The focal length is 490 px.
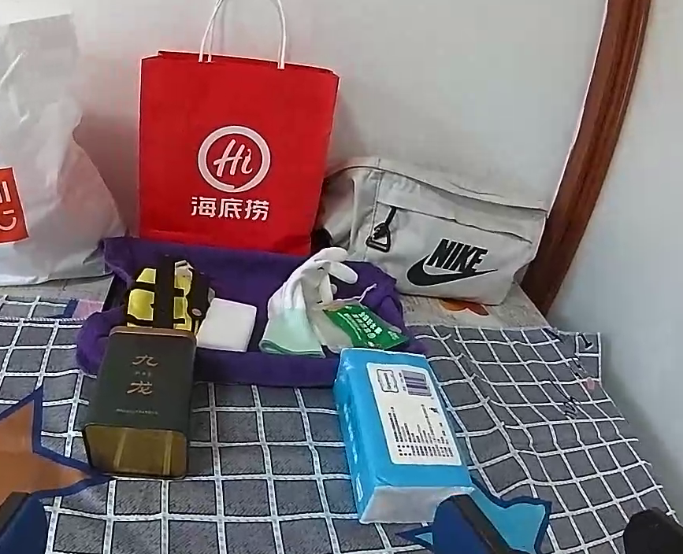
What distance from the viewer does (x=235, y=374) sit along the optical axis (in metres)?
0.447

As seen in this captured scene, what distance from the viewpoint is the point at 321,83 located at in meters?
0.543

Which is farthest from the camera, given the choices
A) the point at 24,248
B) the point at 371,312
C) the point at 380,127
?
the point at 380,127

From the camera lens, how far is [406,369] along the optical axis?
446 millimetres

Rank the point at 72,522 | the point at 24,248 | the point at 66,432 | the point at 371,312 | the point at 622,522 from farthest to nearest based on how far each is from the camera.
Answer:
1. the point at 371,312
2. the point at 24,248
3. the point at 622,522
4. the point at 66,432
5. the point at 72,522

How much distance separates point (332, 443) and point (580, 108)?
2.452 ft

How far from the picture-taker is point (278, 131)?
55.8 cm

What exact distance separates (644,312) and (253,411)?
2.118 feet

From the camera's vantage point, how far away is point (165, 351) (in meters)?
0.381

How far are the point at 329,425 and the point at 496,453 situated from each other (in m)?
0.178

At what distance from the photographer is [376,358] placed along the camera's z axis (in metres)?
0.450

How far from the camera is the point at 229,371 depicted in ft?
1.459

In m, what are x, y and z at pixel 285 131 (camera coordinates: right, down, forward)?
(-0.060, -0.174, 0.559)

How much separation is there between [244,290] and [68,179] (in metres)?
0.251

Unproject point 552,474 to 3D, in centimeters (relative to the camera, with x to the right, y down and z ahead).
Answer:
(23.6, 19.6, 45.3)

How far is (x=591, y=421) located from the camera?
1.784ft

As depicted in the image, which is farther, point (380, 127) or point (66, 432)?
point (380, 127)

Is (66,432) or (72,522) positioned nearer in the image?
(72,522)

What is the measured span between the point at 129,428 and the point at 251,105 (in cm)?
38.6

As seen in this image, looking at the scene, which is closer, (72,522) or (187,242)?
(72,522)

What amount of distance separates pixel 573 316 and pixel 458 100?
0.442m

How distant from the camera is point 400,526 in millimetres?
363

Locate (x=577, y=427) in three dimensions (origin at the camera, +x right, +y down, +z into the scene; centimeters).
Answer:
(29.9, 16.7, 52.6)
